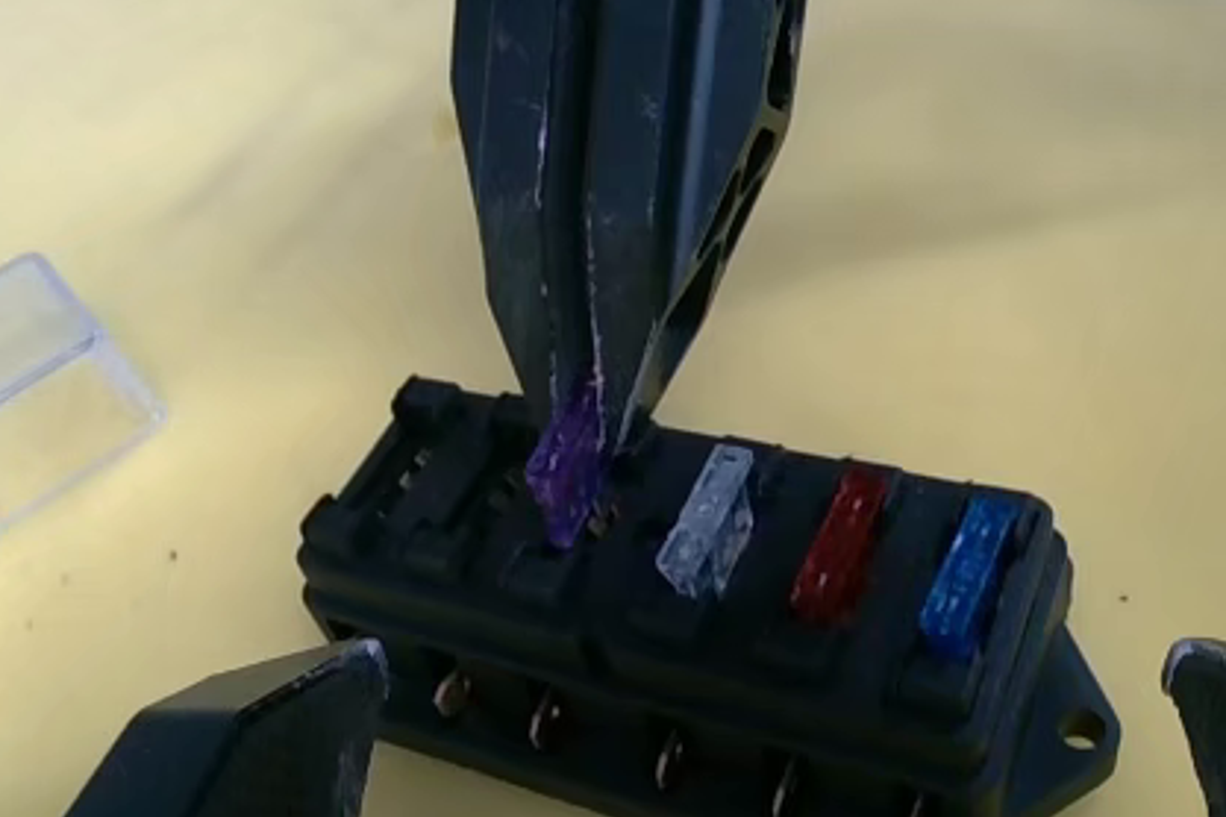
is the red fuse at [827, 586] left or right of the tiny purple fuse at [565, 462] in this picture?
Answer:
right
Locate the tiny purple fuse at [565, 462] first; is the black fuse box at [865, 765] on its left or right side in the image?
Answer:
right
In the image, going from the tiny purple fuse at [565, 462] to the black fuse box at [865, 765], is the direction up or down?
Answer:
down
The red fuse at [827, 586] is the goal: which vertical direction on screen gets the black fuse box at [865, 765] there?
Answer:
up
